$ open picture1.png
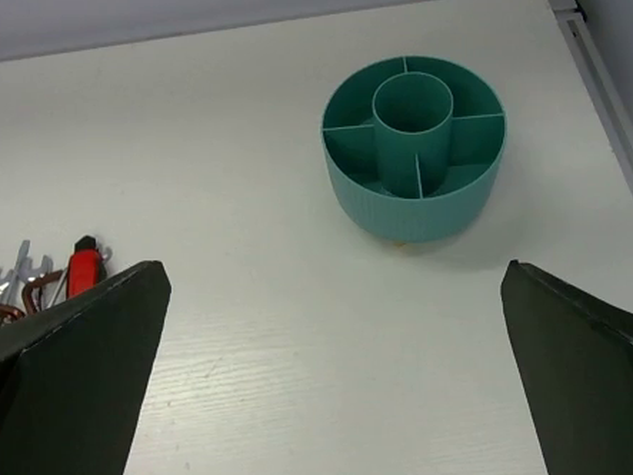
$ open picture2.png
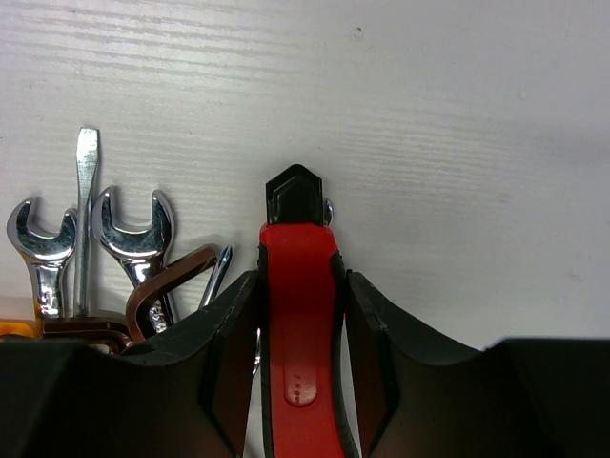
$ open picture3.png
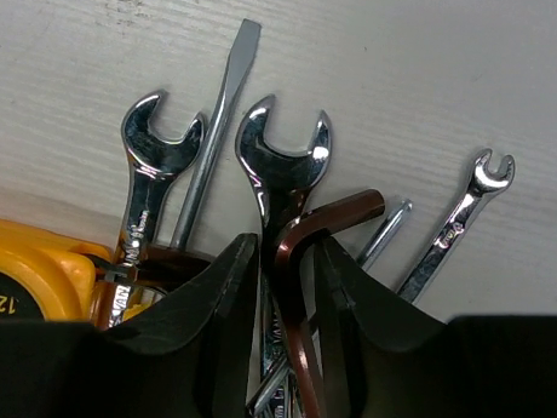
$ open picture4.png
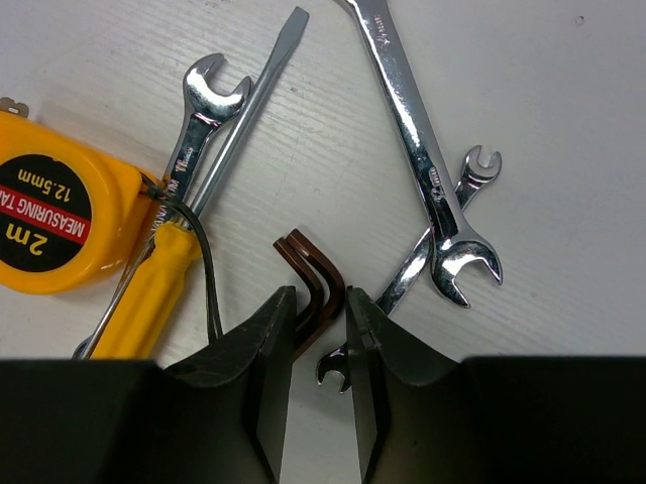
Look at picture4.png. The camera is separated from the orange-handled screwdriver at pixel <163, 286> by 14 centimeters.
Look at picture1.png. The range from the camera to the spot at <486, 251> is 49 centimeters.
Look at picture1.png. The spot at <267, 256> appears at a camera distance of 51 centimeters.
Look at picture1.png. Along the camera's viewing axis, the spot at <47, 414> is 9 centimeters out.
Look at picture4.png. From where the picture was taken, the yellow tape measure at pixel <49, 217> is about 13 centimeters away.
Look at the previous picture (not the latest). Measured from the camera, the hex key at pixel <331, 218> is 14 centimeters away.
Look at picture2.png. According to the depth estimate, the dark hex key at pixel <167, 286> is 14 centimeters from the camera.
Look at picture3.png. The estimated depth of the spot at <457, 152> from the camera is 15 centimeters.
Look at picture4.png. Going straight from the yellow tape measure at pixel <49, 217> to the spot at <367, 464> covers 12 centimeters.
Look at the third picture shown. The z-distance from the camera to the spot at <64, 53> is 14 centimeters.
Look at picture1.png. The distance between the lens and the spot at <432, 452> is 42 centimeters.
